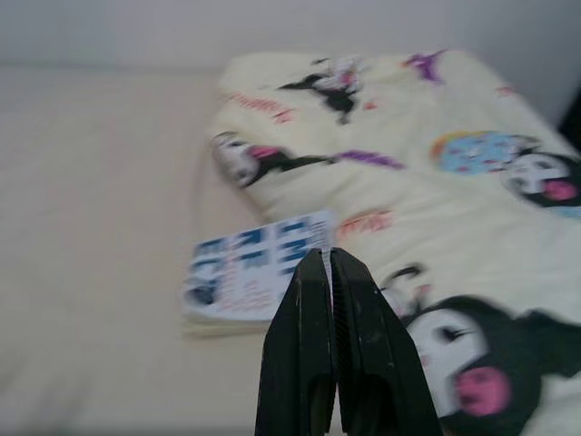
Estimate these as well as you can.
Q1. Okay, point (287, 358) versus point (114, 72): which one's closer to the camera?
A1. Point (287, 358) is closer to the camera.

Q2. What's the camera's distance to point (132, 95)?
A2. Close to 874 millimetres.

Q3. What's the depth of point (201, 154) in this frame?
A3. It's about 697 millimetres away.

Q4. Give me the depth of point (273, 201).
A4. Close to 528 millimetres.

